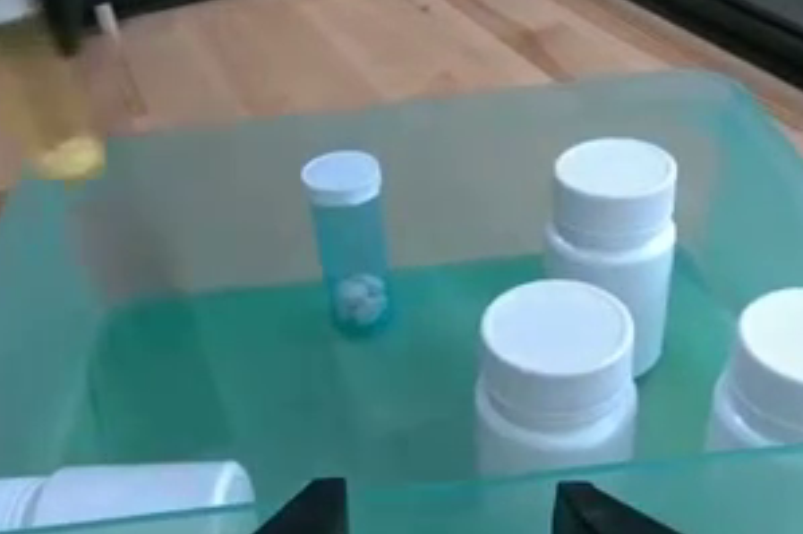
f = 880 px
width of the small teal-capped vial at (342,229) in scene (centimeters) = 2.2
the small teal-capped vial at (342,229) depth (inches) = 11.3
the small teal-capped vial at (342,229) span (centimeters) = 6.5
